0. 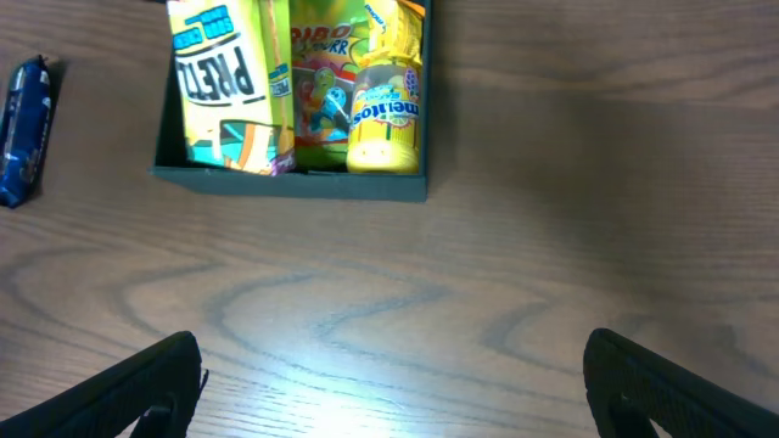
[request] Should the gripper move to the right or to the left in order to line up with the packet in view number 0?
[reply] left
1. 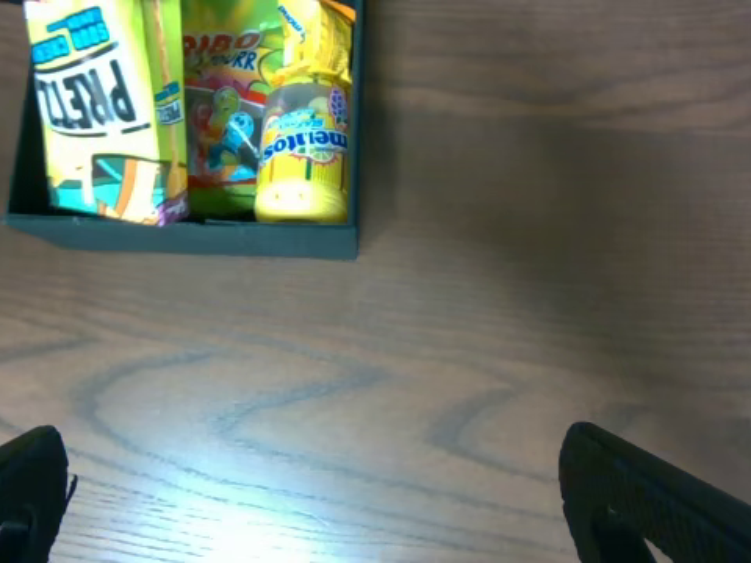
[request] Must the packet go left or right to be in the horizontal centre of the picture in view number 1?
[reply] right
